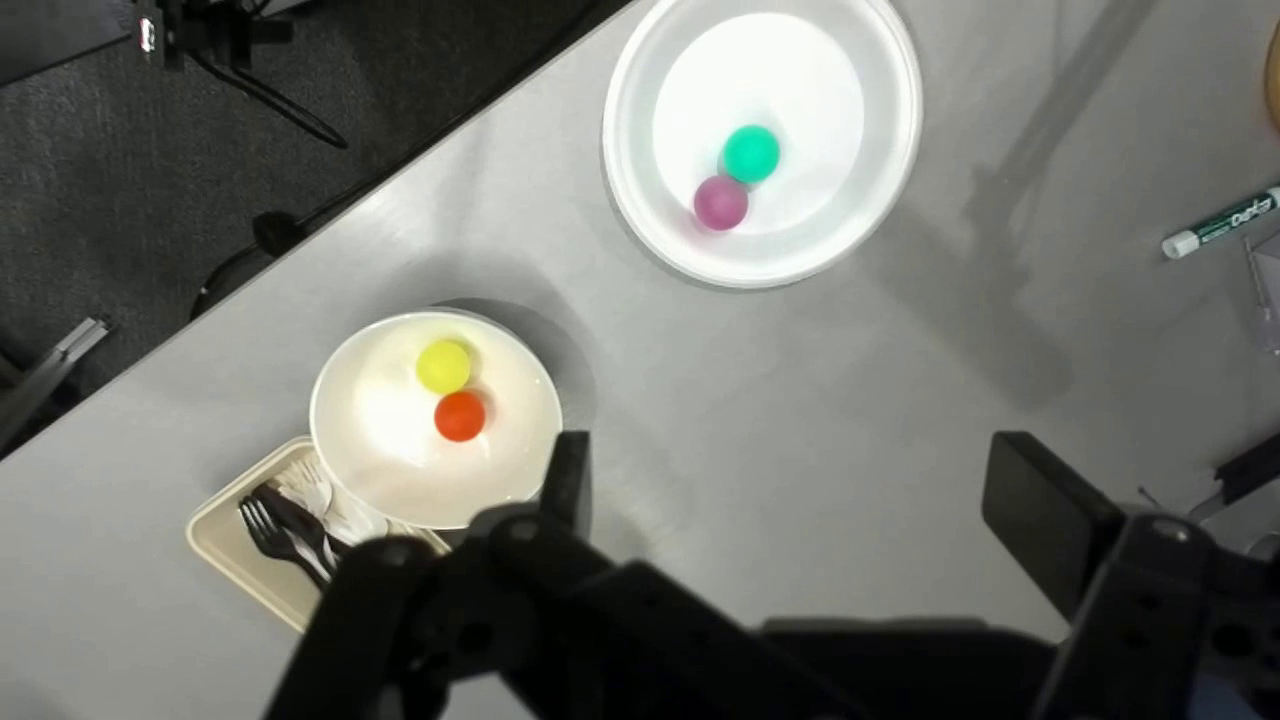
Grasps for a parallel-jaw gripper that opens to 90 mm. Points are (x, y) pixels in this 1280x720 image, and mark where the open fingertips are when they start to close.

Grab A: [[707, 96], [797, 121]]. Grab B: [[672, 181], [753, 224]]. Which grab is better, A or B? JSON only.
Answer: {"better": "B", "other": "slips"}

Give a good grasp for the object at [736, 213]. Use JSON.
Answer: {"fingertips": [[700, 155], [763, 194]]}

